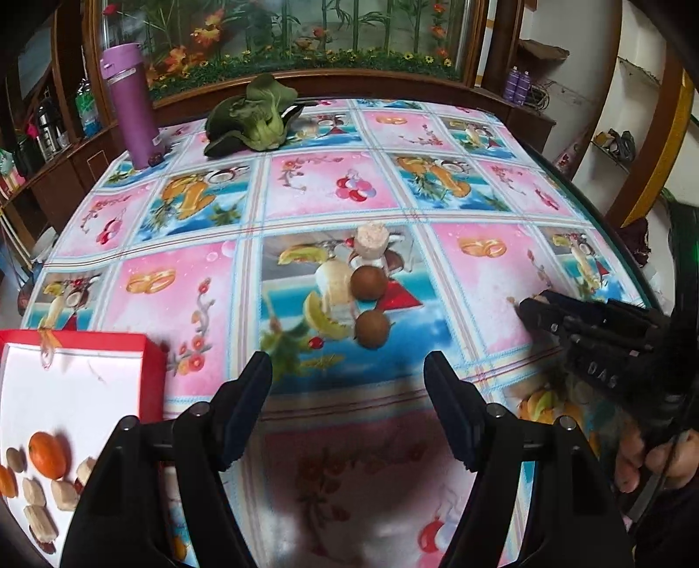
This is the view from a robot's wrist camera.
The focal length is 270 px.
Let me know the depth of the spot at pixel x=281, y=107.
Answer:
27.3 cm.
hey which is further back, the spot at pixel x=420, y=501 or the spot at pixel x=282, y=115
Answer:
The spot at pixel x=282, y=115.
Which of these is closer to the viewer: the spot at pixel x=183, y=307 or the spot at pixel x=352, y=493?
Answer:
The spot at pixel x=352, y=493.
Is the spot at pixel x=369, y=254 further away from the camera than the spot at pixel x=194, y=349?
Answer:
Yep.
